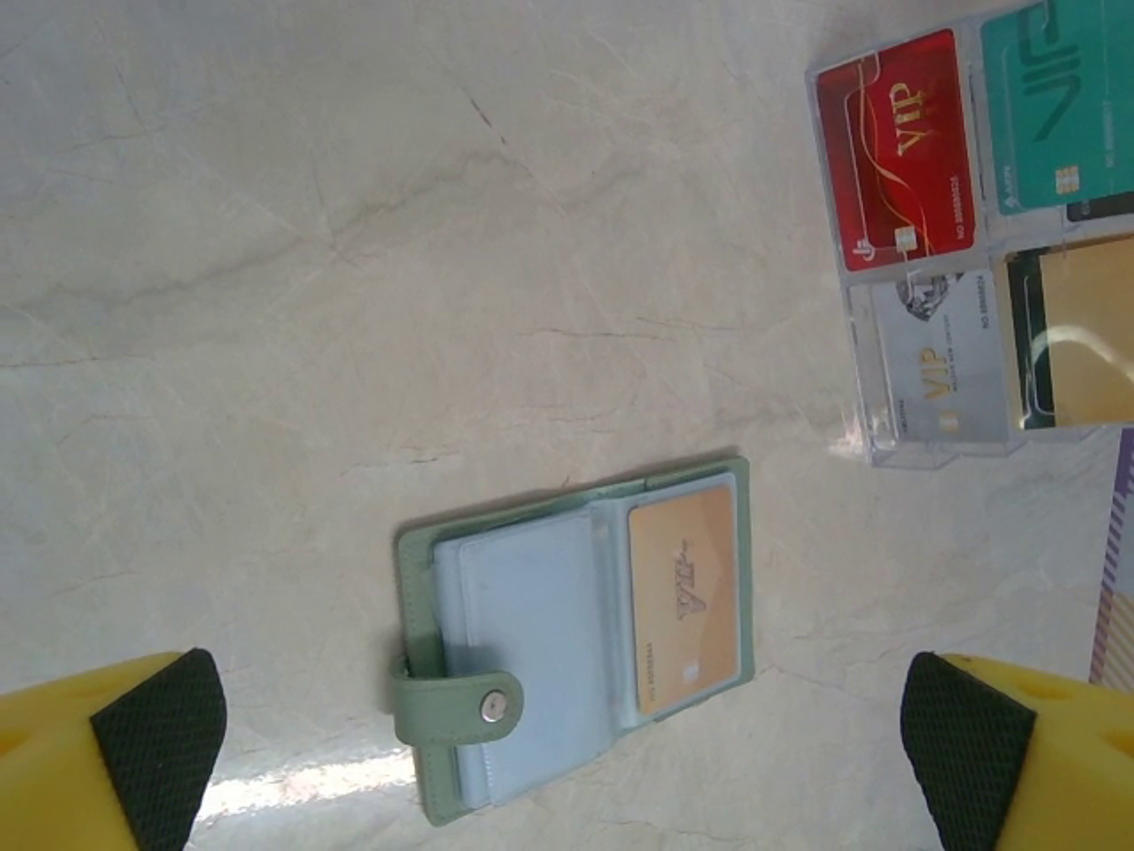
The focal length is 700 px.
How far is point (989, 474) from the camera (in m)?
0.438
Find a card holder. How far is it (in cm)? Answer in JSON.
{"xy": [576, 648], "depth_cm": 25.2}
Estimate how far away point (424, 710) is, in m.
0.213
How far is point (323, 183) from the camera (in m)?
0.203
